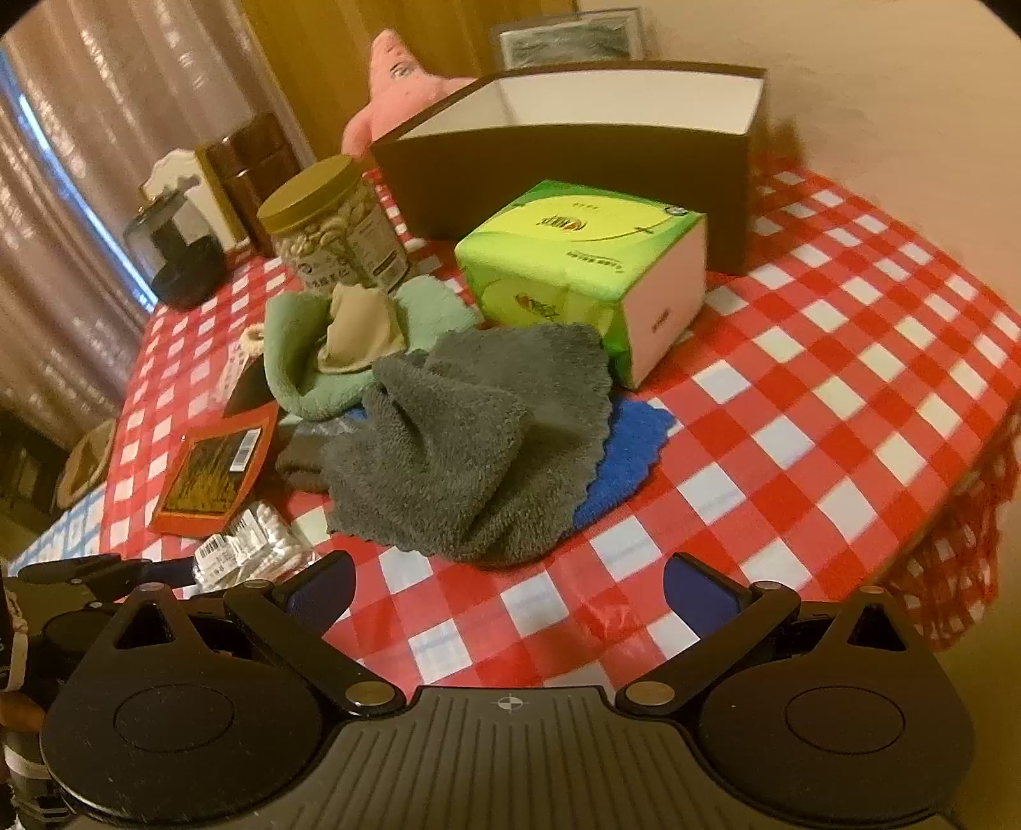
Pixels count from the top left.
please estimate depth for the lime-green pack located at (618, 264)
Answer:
The depth of the lime-green pack located at (618, 264) is 22.9cm.
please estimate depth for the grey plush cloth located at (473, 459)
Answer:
The depth of the grey plush cloth located at (473, 459) is 22.3cm.
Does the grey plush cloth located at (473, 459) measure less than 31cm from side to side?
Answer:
yes
